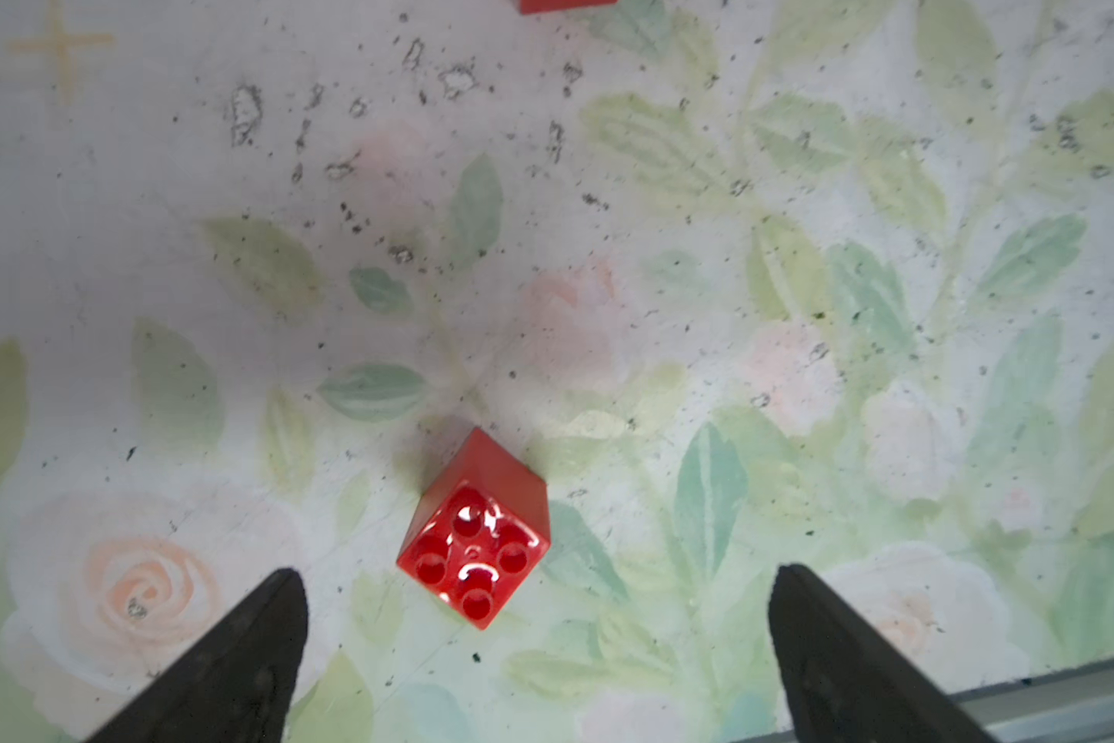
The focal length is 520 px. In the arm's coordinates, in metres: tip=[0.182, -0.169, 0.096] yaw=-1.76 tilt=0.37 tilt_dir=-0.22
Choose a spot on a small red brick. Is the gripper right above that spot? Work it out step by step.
Small red brick: at (475, 547)
Going straight down, the gripper lands at: (543, 433)
Offset right in the image ~ -0.020 m
Offset up in the image ~ -0.018 m
Image right, in the arm's axes = (cos(yaw), sin(yaw)) = (cos(-1.76), sin(-1.76)) = (-0.188, -0.982)
Image up, in the arm's axes = (-sin(yaw), cos(yaw)) = (0.982, -0.188)
Move = offset right * image right + offset up * image up = -0.020 * (-0.188, -0.982) + (-0.018) * (0.982, -0.188) = (-0.014, 0.023) m
New position = tip + move = (0.182, -0.169) + (-0.014, 0.023) = (0.168, -0.146) m
Length of the move = sqrt((-0.014)**2 + 0.023**2) = 0.027 m
Lined up (within 0.02 m)? 0.027 >= 0.02, so no
